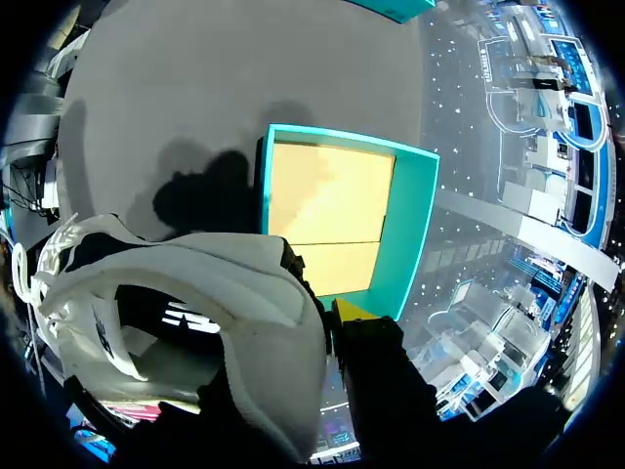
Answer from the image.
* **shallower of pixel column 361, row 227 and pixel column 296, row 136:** Pixel column 296, row 136.
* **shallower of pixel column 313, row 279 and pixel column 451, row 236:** Pixel column 313, row 279.
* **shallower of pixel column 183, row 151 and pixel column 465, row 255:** Pixel column 183, row 151.
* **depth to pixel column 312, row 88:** 14 inches.
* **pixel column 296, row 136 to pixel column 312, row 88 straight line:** 6 inches.
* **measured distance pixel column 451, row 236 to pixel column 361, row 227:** 15 inches.
